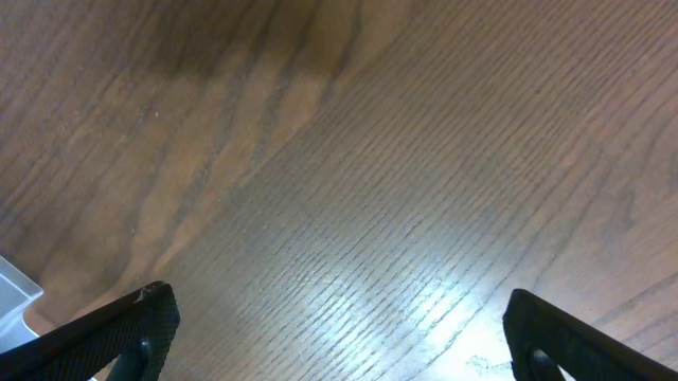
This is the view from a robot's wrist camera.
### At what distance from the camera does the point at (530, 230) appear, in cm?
20.3

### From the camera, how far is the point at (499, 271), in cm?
20.8

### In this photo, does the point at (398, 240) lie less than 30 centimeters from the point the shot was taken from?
yes

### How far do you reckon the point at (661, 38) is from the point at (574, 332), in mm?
202

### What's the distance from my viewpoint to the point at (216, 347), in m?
0.216

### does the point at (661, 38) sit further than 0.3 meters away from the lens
no

